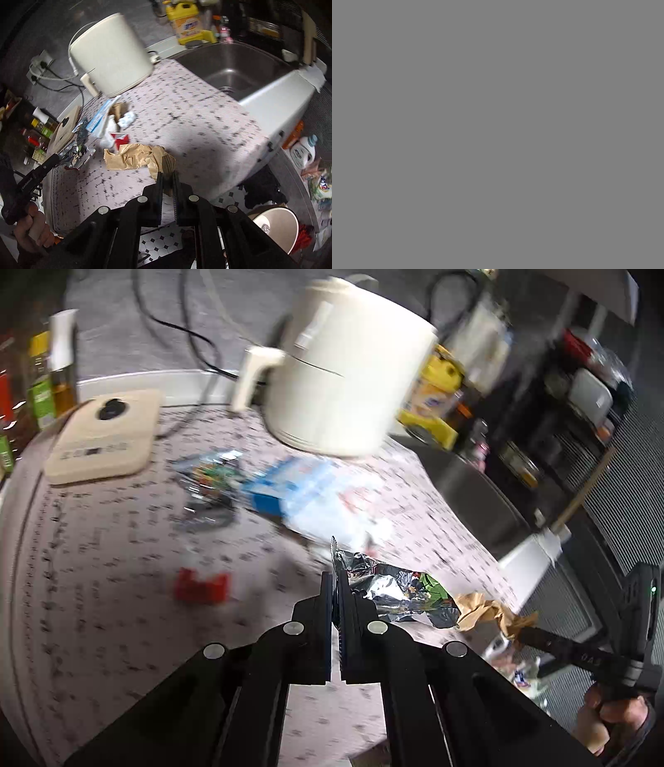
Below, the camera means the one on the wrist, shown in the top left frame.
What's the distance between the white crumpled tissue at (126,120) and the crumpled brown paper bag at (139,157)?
roughly 13.6 cm
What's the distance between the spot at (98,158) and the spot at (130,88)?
roughly 24.0 cm
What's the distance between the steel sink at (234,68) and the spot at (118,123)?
roughly 53.3 cm
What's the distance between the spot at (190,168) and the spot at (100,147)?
roughly 23.5 cm
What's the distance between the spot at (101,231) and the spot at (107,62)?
roughly 38.3 cm
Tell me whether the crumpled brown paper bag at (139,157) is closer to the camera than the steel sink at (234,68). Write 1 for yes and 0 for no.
1
